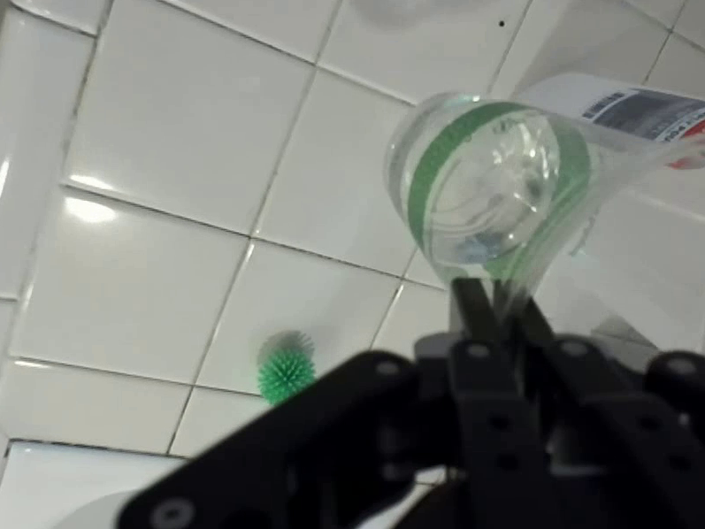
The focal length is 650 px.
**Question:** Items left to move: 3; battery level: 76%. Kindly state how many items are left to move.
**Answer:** There are 3 items left to move.

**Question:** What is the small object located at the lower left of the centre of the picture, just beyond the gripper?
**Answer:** It is a green spiky ball.

**Question:** Figure out whether the green spiky ball at (286,374) or pixel (536,485) is nearer the camera.
**Answer:** pixel (536,485)

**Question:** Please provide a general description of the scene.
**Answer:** A black robotic gripper holds a clear plastic item with a green band above a surface of glossy white square tiles. A small green spiky object rests on the tiles, and a white container with a printed label is partly visible at the right.

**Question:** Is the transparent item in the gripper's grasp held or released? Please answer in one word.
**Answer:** Held

